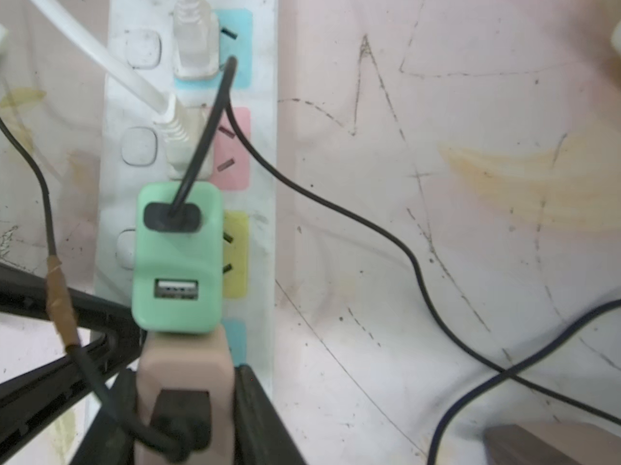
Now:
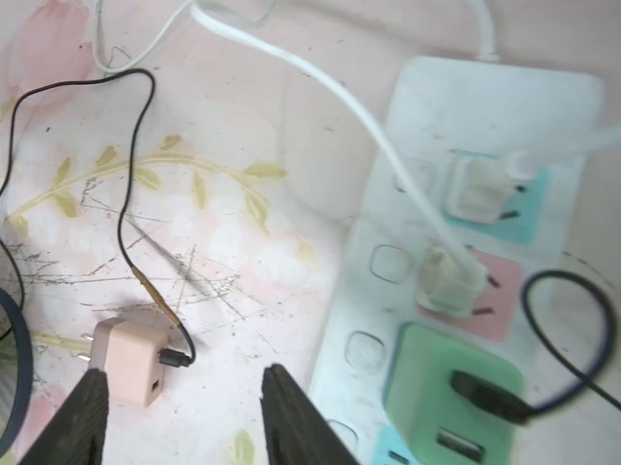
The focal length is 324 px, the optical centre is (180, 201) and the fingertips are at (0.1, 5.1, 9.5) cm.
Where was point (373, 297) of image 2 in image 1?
[131, 189]
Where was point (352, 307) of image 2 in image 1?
[113, 206]
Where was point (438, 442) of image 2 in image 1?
[159, 296]
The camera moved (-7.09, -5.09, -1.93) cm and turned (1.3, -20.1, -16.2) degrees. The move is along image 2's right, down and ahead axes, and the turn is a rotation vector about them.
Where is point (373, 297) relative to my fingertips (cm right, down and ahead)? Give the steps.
In image 1: (131, 189)
Lens distortion: small
Without the rotation = (131, 189) rotated by (-1.3, 20.1, 16.2) degrees = (249, 199)
Shift in x = 249 - 373 = -124 px
Pixels from centre = 249 - 180 = 69 px
Depth = (focal length · move right - pixels from centre · move ahead) / shift = (324 · (-7.09) - 69 · (-1.93)) / (-124) = (-2297.16 - (-133.17)) / (-124) = -2163.99 / (-124) = 17.5 cm
Right of the camera ≈ 10.4 cm
Down from the camera ≈ 4.8 cm
From the fingertips = (right, down, depth) - fingertips = (10.4, 4.8, 17.5) - (0.1, 5.1, 9.5) = (10.3, -0.3, 8.0) cm
Between the fingers? no
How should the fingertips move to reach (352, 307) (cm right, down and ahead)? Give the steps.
In image 1: (113, 206)
Lens distortion: small
Without the rotation = (113, 206) rotated by (-1.3, 20.1, 16.2) degrees = (227, 211)
Shift in x = 227 - 352 = -125 px
Pixels from centre = 227 - 180 = 47 px
Depth = (focal length · move right - pixels from centre · move ahead) / shift = (324 · (-7.09) - 47 · (-1.93)) / (-125) = (-2297.16 - (-90.71)) / (-125) = -2206.45 / (-125) = 17.7 cm
Right of the camera ≈ 9.4 cm
Down from the camera ≈ 5.4 cm
From the fingertips = (right, down, depth) - fingertips = (9.4, 5.4, 17.7) - (0.1, 5.1, 9.5) = (9.3, 0.3, 8.2) cm
Between the fingers? no
